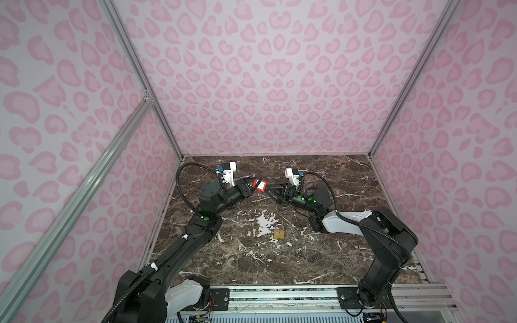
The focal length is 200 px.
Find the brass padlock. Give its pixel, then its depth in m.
(280, 234), 0.896 m
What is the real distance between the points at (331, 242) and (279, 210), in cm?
27.2
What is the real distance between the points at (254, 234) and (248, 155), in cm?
50.1
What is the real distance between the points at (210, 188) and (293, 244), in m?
0.492
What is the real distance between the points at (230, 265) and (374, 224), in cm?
58.8
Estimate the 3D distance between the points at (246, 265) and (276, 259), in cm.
12.7
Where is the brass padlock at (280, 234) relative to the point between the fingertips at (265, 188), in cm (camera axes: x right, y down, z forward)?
6.7, 22.0, 14.9
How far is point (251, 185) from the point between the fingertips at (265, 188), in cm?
6.2
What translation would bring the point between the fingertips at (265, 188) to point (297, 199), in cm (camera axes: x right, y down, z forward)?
11.4, 3.9, -2.5
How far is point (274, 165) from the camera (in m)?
1.181
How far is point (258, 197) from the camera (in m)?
1.037
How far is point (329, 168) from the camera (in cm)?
116.4
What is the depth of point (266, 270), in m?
0.817
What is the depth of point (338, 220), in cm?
61.9
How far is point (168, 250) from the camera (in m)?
0.487
